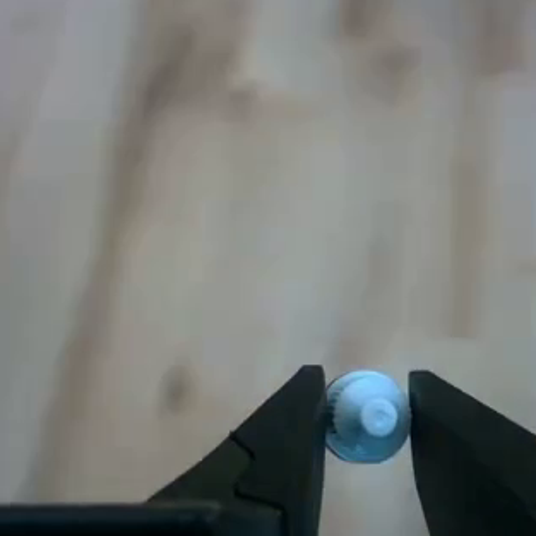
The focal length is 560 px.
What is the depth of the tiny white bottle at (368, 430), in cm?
9.6
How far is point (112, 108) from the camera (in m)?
0.26
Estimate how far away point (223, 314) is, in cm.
23.8
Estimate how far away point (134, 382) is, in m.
0.22
